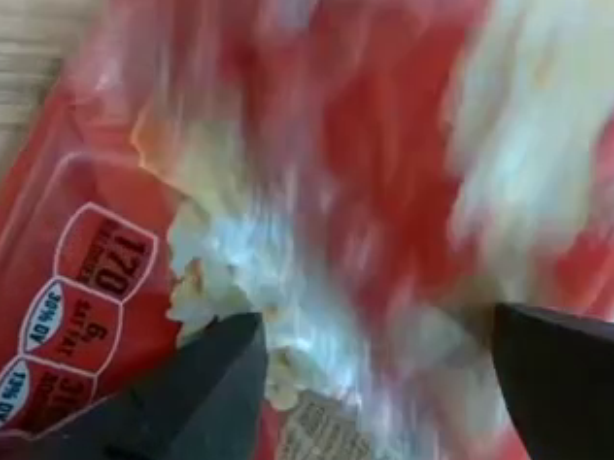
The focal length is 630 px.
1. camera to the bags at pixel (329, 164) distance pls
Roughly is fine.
0.11 meters
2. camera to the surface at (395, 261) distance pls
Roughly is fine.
0.12 meters
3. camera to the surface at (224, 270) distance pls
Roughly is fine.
0.10 meters
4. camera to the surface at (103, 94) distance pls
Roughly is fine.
0.09 meters
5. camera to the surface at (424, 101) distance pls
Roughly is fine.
0.12 meters
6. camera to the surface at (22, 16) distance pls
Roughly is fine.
0.08 meters
